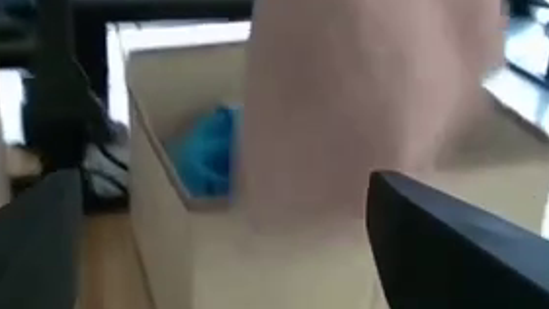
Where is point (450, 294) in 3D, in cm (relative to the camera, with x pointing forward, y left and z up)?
(8.8, -2.2, -1.8)

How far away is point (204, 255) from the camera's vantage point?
0.42 metres

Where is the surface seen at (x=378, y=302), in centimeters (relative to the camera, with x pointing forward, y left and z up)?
(50.3, -7.4, -10.8)

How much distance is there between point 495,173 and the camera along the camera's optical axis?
0.48 m

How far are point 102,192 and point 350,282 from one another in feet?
1.22

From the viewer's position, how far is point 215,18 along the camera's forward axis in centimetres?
106.7

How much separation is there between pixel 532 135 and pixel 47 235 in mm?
495

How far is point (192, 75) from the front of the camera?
64.7cm

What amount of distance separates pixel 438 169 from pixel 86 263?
37.8 cm

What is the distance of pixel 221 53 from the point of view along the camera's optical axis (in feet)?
2.16

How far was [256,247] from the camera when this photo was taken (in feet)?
1.42

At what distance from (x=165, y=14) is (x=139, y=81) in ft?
1.49

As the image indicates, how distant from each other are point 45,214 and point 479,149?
521mm

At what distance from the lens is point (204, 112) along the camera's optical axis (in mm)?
669

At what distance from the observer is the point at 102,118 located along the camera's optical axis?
67.4 centimetres

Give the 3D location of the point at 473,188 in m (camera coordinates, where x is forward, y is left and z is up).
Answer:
(0.484, -0.139, -0.023)

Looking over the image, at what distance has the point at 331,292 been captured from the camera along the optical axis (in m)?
0.48
